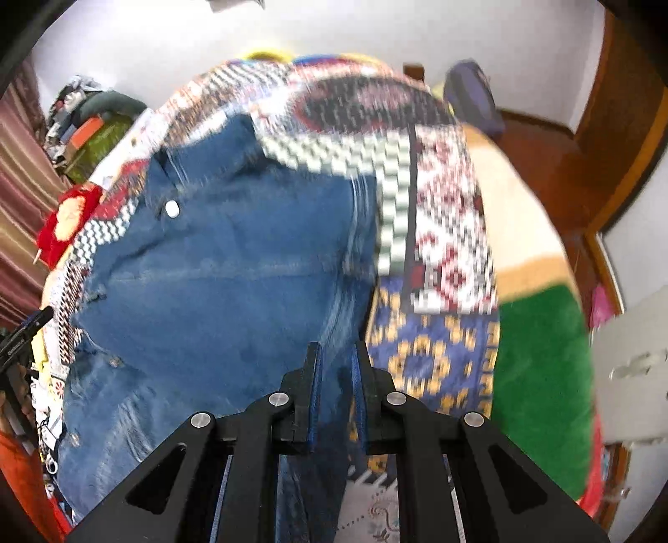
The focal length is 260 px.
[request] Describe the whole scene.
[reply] A bed with a colourful patchwork cover fills most of the view, with a denim garment lying on its left side and black gripper jaws in the foreground. Behind it are pale walls, with a shiny curtain and a pile of items to the left. On the right there is a reddish-brown floor, a wooden door frame and a pale surface with metal handles.
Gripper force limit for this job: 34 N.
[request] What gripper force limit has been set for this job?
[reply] The gripper force limit is 34 N.
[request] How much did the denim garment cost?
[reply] The photo can't tell me that.
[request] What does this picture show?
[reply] A black robotic gripper is held over a bed with a patchwork cover, where a blue denim garment is spread out.
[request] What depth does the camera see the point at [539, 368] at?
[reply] Somewhere near 13.2cm.
